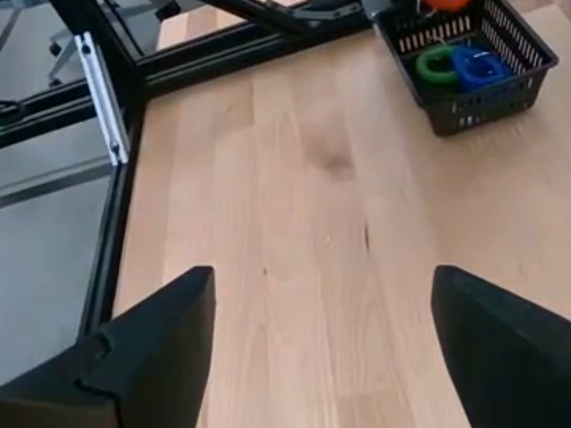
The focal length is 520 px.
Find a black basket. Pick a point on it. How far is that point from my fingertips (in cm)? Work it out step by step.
Where the fingertips would meet: at (331, 289), depth ~ 10.9 cm
Black basket: at (486, 27), depth ~ 51.1 cm
Ahead = object depth - fingertip depth = 51.1 - 10.9 = 40.2 cm
Right of the fingertips ~ 19.3 cm
Down from the fingertips ~ -19.2 cm
Straight-line distance = sqrt(ahead**2 + right**2 + down**2) = sqrt(40.2**2 + 19.3**2 + (-19.2)**2) = 48.6 cm
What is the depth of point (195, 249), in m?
0.471
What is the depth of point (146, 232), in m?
0.507
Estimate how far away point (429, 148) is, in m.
0.458
